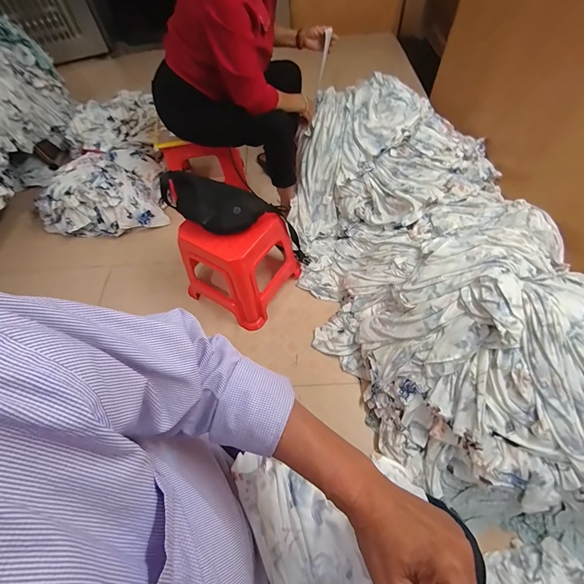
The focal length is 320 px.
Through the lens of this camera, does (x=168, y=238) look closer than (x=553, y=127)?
No

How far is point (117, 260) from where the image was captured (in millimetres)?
1325

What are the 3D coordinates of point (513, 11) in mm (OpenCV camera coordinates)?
(772, -979, 1107)

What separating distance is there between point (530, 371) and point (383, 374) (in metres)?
0.336

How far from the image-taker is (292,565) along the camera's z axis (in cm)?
38.4

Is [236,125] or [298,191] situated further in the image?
[298,191]

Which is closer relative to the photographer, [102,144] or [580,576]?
[580,576]

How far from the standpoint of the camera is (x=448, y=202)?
1.042 meters

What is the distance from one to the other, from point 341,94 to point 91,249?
4.045ft

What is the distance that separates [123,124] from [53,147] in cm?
42.2

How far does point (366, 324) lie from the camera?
3.201ft

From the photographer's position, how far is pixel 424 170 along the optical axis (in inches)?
44.52

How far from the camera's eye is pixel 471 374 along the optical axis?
72.8cm

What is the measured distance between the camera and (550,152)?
1.049 metres

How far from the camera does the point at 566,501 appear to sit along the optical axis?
0.726 meters

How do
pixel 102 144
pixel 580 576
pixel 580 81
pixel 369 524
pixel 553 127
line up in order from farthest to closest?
pixel 102 144
pixel 553 127
pixel 580 81
pixel 580 576
pixel 369 524

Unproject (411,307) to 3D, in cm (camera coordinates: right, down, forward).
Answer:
(32.5, 4.3, 86.6)

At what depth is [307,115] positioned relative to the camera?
1154mm

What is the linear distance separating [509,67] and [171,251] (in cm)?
147.7

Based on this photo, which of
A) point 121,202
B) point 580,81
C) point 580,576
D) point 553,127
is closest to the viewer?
point 580,576

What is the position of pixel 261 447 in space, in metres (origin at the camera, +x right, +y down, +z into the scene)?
(-0.029, 0.150, 0.306)

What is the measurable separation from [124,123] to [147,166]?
12.58 inches

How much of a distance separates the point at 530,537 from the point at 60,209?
72.60 inches
